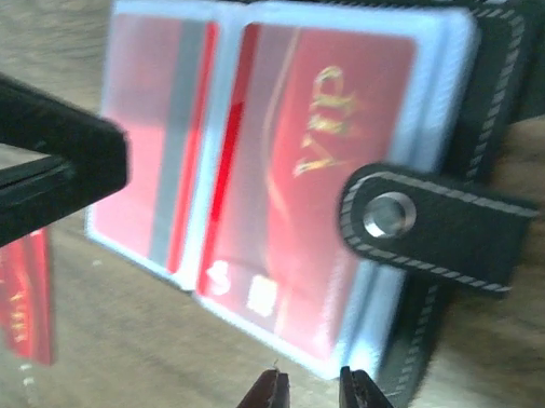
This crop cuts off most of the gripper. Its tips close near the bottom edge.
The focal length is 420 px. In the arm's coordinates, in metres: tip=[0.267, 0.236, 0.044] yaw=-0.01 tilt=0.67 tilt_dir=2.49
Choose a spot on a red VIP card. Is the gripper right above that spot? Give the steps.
Red VIP card: at (322, 102)
Going straight down, the gripper lands at: (354, 368)
Offset right in the image ≈ -0.009 m
Offset up in the image ≈ 0.070 m
Image right, in the arm's axes = (cos(yaw), sin(yaw)) = (cos(-0.01), sin(-0.01)) = (1.000, -0.010)
Image up, in the arm's axes = (-sin(yaw), cos(yaw)) = (0.010, 1.000)
Move = offset right * image right + offset up * image up = -0.009 * (1.000, -0.010) + 0.070 * (0.010, 1.000) = (-0.008, 0.070) m
Target = tip + move = (0.267, 0.236) + (-0.008, 0.070) = (0.259, 0.306) m
Length of the move = sqrt((-0.008)^2 + 0.070^2) = 0.070 m
Lined up (within 0.02 m)? 0.070 >= 0.02, so no
